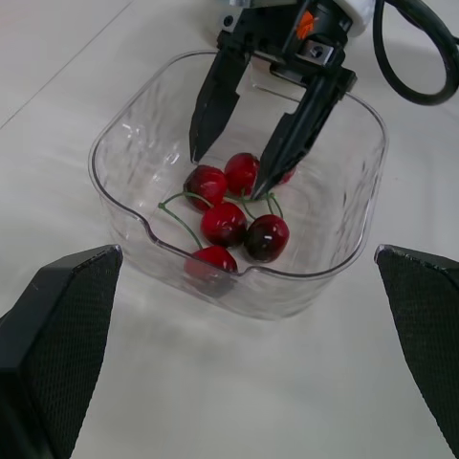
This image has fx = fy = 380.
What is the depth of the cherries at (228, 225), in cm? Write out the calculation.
Actual span ≈ 2.9 cm
Edge pixels: (201, 217), (245, 230)
Apparent span = √((245 − 201)² + (230 − 217)²) = 46 px
Depth = focal length × actual span ÷ apparent span = 380 × 2.9 ÷ 46 = 24.0 cm
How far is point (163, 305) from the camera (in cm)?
23.2
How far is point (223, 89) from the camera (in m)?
0.231
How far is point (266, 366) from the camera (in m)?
0.217
